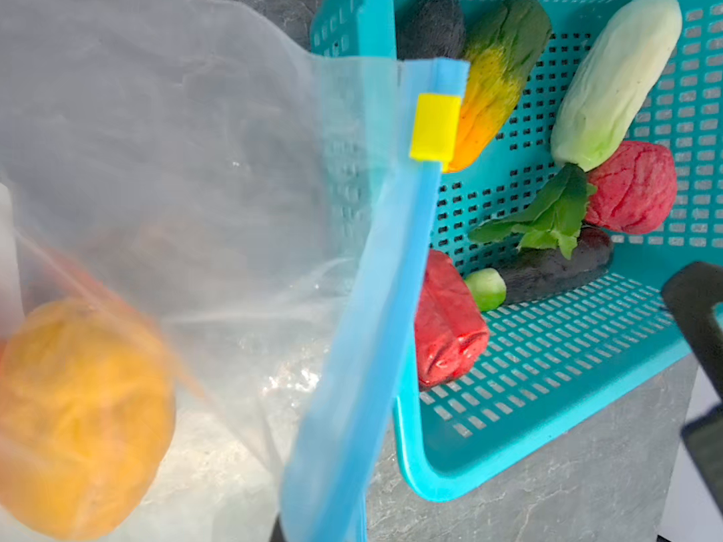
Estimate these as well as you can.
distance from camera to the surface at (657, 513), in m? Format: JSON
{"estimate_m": 0.645}
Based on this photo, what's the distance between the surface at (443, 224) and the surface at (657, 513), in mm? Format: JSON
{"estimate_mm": 554}
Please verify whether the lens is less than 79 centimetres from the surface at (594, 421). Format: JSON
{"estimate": true}
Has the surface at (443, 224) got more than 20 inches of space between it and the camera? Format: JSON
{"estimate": false}
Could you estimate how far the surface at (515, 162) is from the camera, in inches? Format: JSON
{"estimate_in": 14.6}
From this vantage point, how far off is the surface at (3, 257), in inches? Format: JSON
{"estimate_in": 6.9}
